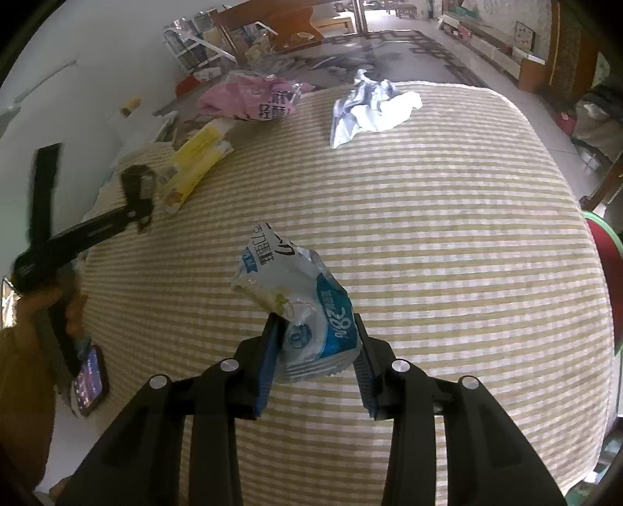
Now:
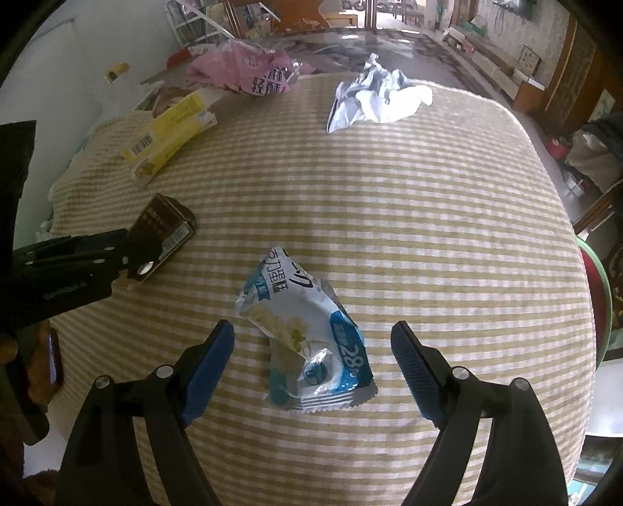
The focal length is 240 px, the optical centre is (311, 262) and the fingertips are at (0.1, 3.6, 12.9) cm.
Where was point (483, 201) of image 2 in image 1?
[481, 192]
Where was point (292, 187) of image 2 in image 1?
[306, 202]
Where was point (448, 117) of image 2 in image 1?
[444, 115]
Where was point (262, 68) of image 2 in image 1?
[265, 95]
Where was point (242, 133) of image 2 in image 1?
[257, 157]
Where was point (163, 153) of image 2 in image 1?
[188, 181]
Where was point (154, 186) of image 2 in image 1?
[184, 212]
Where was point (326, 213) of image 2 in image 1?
[337, 222]
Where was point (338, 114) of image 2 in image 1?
[339, 130]
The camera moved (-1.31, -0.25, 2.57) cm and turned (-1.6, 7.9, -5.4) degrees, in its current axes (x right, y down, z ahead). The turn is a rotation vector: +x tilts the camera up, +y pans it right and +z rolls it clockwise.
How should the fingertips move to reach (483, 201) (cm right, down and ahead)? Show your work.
In image 1: (481, 192)
Lens distortion: significant, but it mostly cancels in the depth
Without the rotation = (481, 192) rotated by (1.6, -7.9, 5.4) degrees = (442, 204)
Parallax in x = 442 - 483 = -41 px
Pixels from centre = 442 - 311 = 131 px
Depth = (focal length · move right - pixels from centre · move ahead) / parallax = (240 · (-1.31) - 131 · 2.57) / (-41) = (-314.4 - 336.67) / (-41) = -651.07 / (-41) = 15.9 cm
Right of the camera ≈ 14.5 cm
Down from the camera ≈ -5.1 cm
From the fingertips = (right, down, depth) - fingertips = (14.5, -5.1, 15.9) - (0.1, 3.6, 12.9) = (14.4, -8.7, 3.0) cm
If I closed now, would that point be between the fingertips? no
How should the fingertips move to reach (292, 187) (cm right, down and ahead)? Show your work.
In image 1: (306, 202)
Lens distortion: small
Without the rotation = (306, 202) rotated by (1.6, -7.9, 5.4) degrees = (279, 192)
Parallax in x = 279 - 292 = -13 px
Pixels from centre = 279 - 311 = -32 px
Depth = (focal length · move right - pixels from centre · move ahead) / parallax = (240 · (-1.31) - (-32) · 2.57) / (-13) = (-314.4 - (-82.24)) / (-13) = -232.16 / (-13) = 17.9 cm
Right of the camera ≈ -1.5 cm
Down from the camera ≈ -5.7 cm
From the fingertips = (right, down, depth) - fingertips = (-1.5, -5.7, 17.9) - (0.1, 3.6, 12.9) = (-1.6, -9.3, 5.0) cm
If I closed now, would that point be between the fingertips? no
